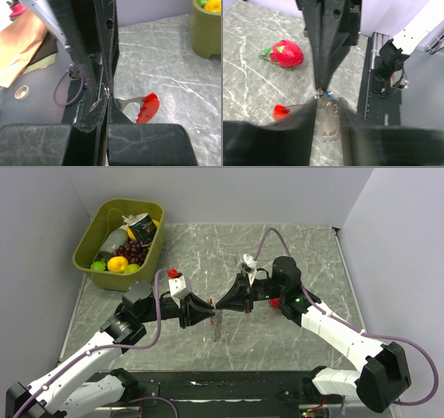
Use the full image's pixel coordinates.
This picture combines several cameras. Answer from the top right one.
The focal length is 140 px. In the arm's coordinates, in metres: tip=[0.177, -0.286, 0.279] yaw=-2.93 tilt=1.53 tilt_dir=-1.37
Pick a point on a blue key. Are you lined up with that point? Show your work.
Blue key: pixel (327, 93)
Where the gripper would land if it went straight down: (327, 99)
Offset right in the image ≈ -0.001 m
Offset up in the image ≈ 0.005 m
Image right, in the arm's axes = (cos(yaw), sin(yaw)) = (cos(-2.93), sin(-2.93)) = (-0.978, -0.210)
Image up, in the arm's axes = (-sin(yaw), cos(yaw)) = (0.210, -0.978)
Move = offset right · image right + offset up · image up = -0.001 · (-0.978, -0.210) + 0.005 · (0.210, -0.978) = (0.002, -0.005) m
Target = tip + move = (0.177, -0.286) + (0.002, -0.005) = (0.179, -0.291) m
Length of the move = √(0.002² + (-0.005)²) = 0.005 m
Lined up (within 0.02 m)? 0.005 < 0.02, so yes
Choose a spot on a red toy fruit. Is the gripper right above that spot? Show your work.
Red toy fruit: pixel (286, 53)
Where the gripper would land if it went straight down: (327, 99)
Offset right in the image ≈ -0.121 m
Offset up in the image ≈ 0.255 m
Image right, in the arm's axes = (cos(yaw), sin(yaw)) = (cos(-2.93), sin(-2.93)) = (-0.978, -0.210)
Image up, in the arm's axes = (-sin(yaw), cos(yaw)) = (0.210, -0.978)
Move = offset right · image right + offset up · image up = -0.121 · (-0.978, -0.210) + 0.255 · (0.210, -0.978) = (0.172, -0.224) m
Target = tip + move = (0.177, -0.286) + (0.172, -0.224) = (0.349, -0.510) m
Length of the move = √(0.172² + (-0.224)²) = 0.282 m
Lined up (within 0.02 m)? 0.282 ≥ 0.02, so no
